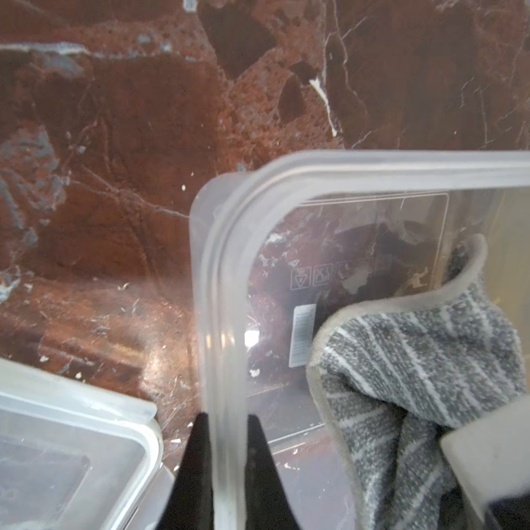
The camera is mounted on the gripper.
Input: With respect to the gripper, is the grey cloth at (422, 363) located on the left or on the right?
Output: Right
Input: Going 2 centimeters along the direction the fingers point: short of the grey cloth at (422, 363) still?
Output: Yep
